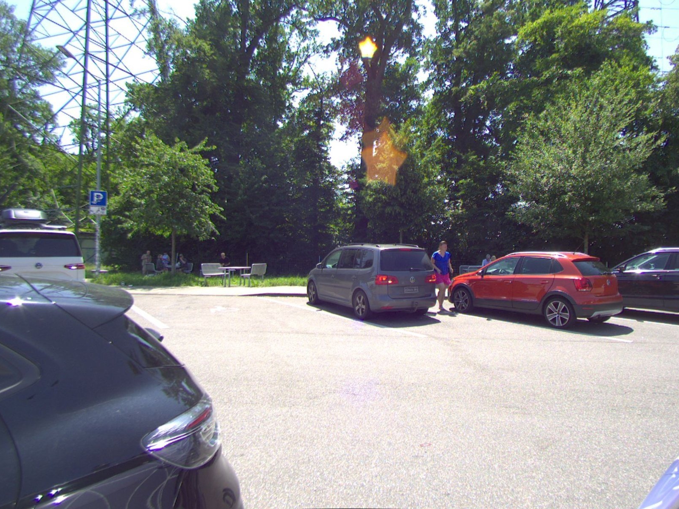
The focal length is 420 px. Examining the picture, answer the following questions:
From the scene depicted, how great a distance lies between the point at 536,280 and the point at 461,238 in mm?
17156

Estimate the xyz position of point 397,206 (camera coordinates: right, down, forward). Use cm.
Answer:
(241, -191, 1738)

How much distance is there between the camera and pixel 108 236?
102 ft

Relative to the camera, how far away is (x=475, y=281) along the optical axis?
9.93 m

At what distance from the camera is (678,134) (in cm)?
2030

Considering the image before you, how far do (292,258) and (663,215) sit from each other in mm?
21548

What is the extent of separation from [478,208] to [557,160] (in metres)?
7.60

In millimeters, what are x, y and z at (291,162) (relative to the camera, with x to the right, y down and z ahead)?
(-3130, -5764, 27552)

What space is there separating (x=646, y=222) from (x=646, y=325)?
14371mm

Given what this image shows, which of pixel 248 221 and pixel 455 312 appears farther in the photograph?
pixel 248 221

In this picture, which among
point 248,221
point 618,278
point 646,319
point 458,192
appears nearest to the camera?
point 618,278

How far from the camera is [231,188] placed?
27.1 m

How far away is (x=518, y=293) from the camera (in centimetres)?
894

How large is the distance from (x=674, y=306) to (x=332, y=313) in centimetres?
750

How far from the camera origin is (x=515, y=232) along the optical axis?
23036 millimetres

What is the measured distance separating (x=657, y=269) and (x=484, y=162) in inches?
690

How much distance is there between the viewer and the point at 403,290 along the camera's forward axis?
29.0 feet

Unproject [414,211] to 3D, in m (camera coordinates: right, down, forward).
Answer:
(3.25, -1.82, 18.12)

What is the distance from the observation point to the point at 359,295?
369 inches

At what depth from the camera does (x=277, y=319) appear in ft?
29.1

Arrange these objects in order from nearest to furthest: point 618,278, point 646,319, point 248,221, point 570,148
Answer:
1. point 618,278
2. point 646,319
3. point 570,148
4. point 248,221

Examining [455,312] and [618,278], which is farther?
[455,312]

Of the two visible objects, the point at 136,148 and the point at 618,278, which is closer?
the point at 618,278
